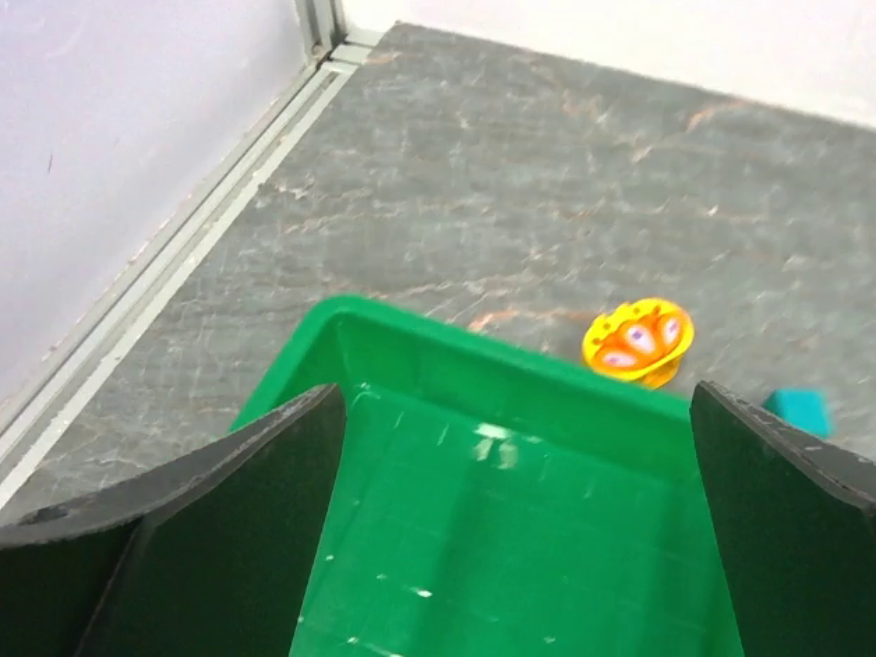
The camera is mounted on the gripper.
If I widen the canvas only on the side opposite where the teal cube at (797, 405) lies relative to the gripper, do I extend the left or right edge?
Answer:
left
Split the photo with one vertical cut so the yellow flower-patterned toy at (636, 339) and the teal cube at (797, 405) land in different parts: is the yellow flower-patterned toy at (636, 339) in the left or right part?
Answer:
left
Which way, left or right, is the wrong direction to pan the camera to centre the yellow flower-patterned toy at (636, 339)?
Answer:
left
